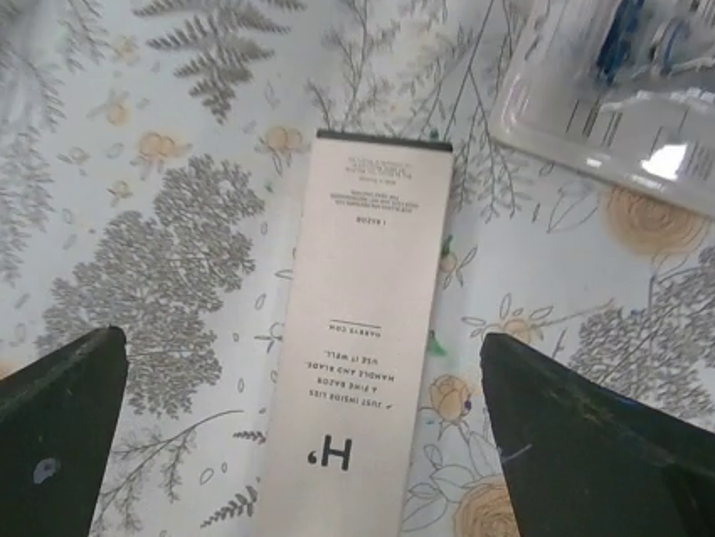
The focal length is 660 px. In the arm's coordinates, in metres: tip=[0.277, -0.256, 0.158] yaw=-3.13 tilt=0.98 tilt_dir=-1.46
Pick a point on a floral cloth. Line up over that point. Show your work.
Floral cloth: pixel (222, 7)
Where the gripper would land: (346, 341)
Gap right in the picture ≈ -0.060 m
Gap up in the picture ≈ 0.154 m
Picture right, in the arm's axes = (cos(yaw), sin(yaw)) = (cos(-3.13), sin(-3.13)) = (-1.000, -0.012)
Picture up, in the arm's axes = (-sin(yaw), cos(yaw)) = (0.012, -1.000)
Move = gap right × picture right + gap up × picture up = -0.060 × (-1.000, -0.012) + 0.154 × (0.012, -1.000) = (0.062, -0.153) m
Target = tip + move = (0.277, -0.256) + (0.062, -0.153) = (0.339, -0.409) m
Distance to move = √(0.062² + (-0.153)²) = 0.165 m
Lined up to begin with (within 0.02 m)? 0.165 ≥ 0.02, so no
